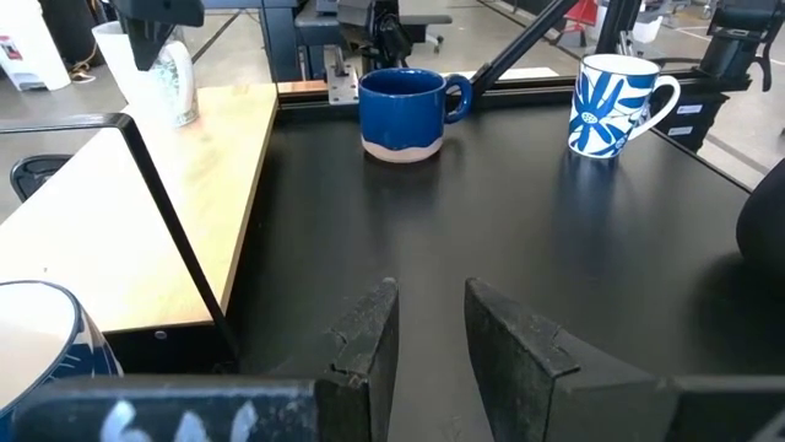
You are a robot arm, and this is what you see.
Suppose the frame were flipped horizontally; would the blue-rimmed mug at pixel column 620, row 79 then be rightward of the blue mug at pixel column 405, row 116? No.
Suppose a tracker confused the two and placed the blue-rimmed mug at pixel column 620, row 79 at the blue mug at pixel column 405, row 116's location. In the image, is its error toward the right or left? Left.
